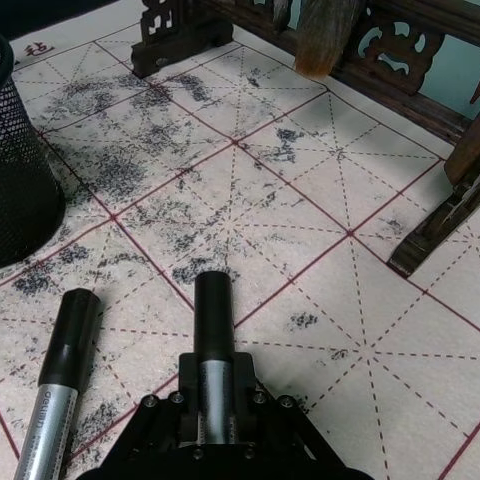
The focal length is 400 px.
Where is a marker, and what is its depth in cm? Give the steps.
Pixel: (71, 347)
Endpoints: (38, 381), (81, 392)
Apparent size = sqrt((81 - 38)^2 + (392 - 381)^2) = 44 px
Physical size ≈ 1.9 cm
Distance = focal length * physical size / apparent size = 400 * 1.9 / 44 = 17.3 cm
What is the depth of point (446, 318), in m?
0.197
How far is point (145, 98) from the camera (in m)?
0.315
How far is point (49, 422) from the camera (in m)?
0.159
